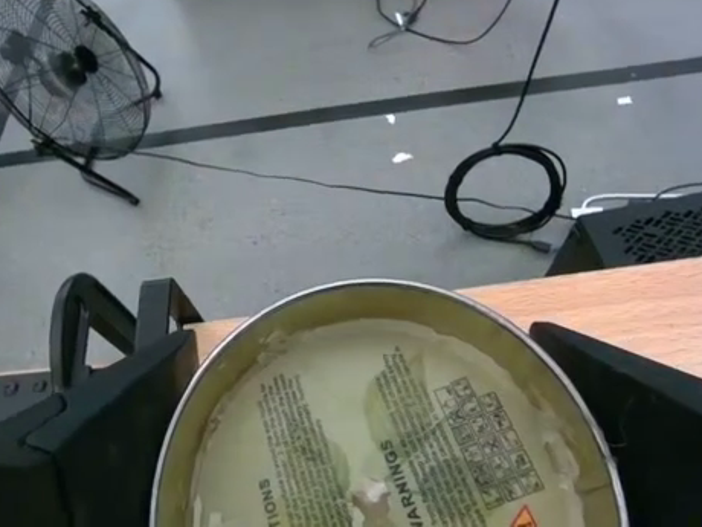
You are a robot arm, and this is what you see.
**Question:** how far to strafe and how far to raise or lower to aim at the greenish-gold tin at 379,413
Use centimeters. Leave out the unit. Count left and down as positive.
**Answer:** [-0.3, 0.8]

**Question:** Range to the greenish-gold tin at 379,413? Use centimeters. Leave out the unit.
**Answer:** 10.0

